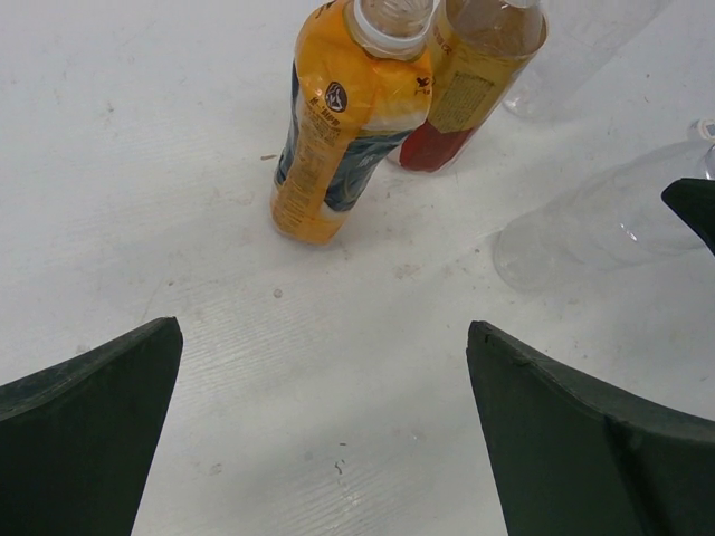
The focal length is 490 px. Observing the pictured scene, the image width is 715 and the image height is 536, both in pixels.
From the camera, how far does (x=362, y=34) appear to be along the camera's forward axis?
0.612ft

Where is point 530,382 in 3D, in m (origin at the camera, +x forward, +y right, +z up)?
(0.101, 0.036, -0.024)

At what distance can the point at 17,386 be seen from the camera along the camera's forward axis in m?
0.09

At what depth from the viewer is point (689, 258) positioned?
0.45m

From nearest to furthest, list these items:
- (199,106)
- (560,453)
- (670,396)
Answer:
(560,453)
(199,106)
(670,396)

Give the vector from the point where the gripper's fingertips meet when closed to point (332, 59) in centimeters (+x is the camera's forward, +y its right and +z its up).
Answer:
(5.0, 0.0, 10.4)

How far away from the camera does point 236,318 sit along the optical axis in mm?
342

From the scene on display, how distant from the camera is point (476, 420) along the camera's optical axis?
363mm

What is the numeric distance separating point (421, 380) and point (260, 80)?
0.890ft

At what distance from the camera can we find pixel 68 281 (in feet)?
1.06

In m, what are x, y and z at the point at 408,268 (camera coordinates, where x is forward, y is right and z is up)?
(0.382, 0.040, -0.001)

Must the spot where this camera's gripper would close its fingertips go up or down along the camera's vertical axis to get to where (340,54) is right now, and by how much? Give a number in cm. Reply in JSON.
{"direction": "up", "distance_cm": 10.5}

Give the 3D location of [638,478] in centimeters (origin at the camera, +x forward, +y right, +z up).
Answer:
(6.5, 3.7, -2.8)

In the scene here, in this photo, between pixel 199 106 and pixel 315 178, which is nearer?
pixel 315 178

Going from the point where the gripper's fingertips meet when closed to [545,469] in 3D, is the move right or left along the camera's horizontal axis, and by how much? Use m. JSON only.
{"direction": "right", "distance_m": 0.047}

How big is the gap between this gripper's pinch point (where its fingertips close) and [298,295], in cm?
21.0

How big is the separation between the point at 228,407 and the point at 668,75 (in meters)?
0.53

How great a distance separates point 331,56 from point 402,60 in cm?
2.9

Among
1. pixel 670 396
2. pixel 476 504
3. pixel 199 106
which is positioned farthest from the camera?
pixel 670 396

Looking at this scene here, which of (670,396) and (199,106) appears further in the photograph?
(670,396)

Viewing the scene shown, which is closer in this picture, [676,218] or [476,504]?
[676,218]

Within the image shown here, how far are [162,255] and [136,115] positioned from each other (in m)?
0.11

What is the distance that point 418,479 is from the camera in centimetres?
34.2

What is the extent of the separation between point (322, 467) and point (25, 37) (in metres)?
0.39

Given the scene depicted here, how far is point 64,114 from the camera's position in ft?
1.15

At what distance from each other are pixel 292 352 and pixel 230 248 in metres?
0.09

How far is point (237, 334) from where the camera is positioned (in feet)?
1.11
